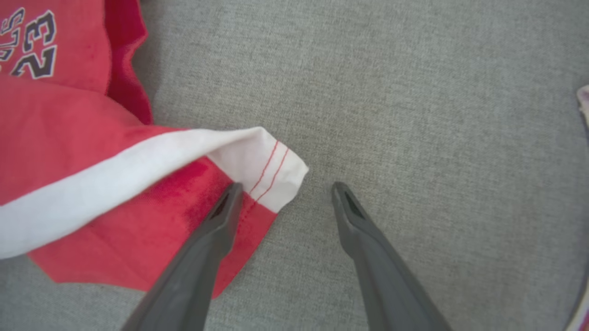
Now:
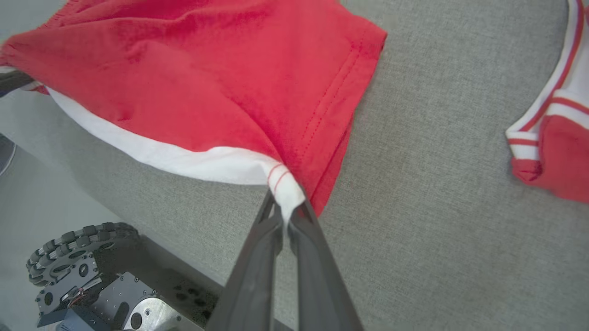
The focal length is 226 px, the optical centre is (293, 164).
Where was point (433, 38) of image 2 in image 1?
[413, 265]
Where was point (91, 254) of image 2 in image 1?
out of view
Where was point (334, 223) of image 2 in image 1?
out of view
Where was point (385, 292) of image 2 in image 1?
out of view
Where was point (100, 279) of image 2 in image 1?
out of view
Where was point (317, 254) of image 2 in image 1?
on the gripper
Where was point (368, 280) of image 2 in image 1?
out of view
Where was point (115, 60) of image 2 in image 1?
out of view
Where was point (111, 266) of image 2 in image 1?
out of view
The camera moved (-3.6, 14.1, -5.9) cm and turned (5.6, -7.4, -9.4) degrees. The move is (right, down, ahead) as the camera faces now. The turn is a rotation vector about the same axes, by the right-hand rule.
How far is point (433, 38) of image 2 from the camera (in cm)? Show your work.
Match in image 1: (413, 265)
Lens distortion: small
Without the rotation = (413, 265) rotated by (-5.6, 7.4, 9.4) degrees = (438, 326)
Shift in y = 326 - 38 = 288 px
Pixels from centre = 326 - 164 = 162 px
Depth = (focal length · move down - pixels from centre · move ahead) / shift = (226 · 14.1 - 162 · (-5.9)) / 288 = (3186.6 - (-955.8)) / 288 = 4142.4 / 288 = 14.4 cm
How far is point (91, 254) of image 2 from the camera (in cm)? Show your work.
Match in image 1: out of view, so can't triangulate
Depth by eye ≈ 40.3 cm
